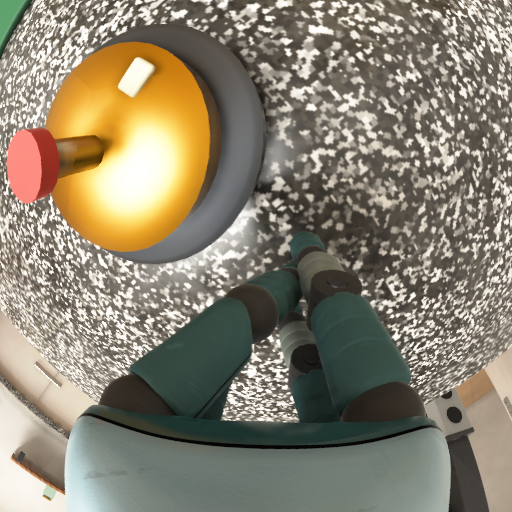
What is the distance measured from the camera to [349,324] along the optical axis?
0.187 ft

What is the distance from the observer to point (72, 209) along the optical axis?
10.2cm

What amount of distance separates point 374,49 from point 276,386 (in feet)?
0.99

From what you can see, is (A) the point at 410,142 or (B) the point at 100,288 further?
(B) the point at 100,288

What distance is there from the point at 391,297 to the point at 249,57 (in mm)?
196

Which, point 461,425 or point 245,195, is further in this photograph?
point 461,425

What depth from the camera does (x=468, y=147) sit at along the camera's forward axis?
11.1cm

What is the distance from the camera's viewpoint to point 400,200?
0.14 meters

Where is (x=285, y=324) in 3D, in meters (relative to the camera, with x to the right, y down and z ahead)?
(0.015, 0.034, 0.117)

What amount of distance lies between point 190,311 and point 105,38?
23.3cm

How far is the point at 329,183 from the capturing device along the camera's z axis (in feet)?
0.46

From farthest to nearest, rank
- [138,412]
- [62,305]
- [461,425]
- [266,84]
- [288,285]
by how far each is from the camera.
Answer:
[461,425]
[62,305]
[266,84]
[288,285]
[138,412]

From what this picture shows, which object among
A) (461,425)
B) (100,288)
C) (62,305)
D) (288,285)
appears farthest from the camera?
(461,425)

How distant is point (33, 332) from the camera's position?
0.28m

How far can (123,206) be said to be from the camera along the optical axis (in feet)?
0.32

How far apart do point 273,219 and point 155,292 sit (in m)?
0.12

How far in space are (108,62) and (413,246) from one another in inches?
8.35

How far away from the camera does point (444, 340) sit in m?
0.19

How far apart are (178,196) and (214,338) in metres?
0.07

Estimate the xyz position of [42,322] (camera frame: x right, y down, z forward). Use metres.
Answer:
(-0.319, 0.099, 0.252)

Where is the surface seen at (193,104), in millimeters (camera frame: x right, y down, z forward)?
(-25, -60, 81)

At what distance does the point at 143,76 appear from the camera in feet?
0.23
